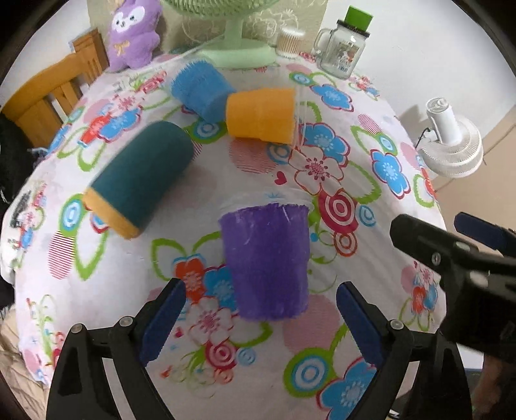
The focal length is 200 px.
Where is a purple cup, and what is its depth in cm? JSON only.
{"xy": [266, 260], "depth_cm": 12.0}
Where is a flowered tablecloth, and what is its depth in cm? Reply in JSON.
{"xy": [322, 174], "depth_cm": 22.0}
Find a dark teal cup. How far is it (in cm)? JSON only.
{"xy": [135, 178], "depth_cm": 13.7}
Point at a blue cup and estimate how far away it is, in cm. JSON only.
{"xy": [200, 90], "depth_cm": 18.5}
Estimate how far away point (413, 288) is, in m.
0.188
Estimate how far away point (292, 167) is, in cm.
21.8
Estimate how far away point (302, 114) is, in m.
0.258
